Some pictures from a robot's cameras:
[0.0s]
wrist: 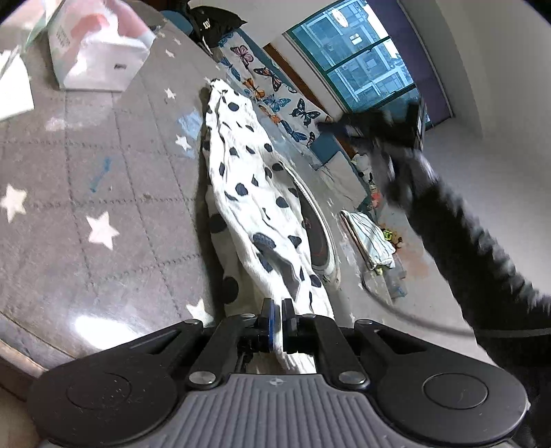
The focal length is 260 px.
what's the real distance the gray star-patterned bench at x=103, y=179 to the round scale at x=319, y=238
Straight line: 0.411 meters.
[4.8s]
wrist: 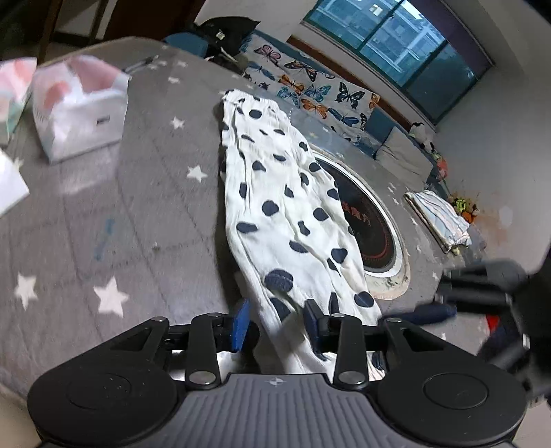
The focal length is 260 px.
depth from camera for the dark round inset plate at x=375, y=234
Estimated at 0.414 meters.
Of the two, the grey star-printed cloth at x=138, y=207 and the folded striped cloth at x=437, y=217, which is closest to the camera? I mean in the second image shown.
the grey star-printed cloth
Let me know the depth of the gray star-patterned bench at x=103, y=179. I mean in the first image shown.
0.155 meters from the camera.
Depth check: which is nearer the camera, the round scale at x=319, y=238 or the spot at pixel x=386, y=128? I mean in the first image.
The spot at pixel x=386, y=128 is nearer the lens.
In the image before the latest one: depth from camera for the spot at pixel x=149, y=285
About 0.157 meters from the camera.
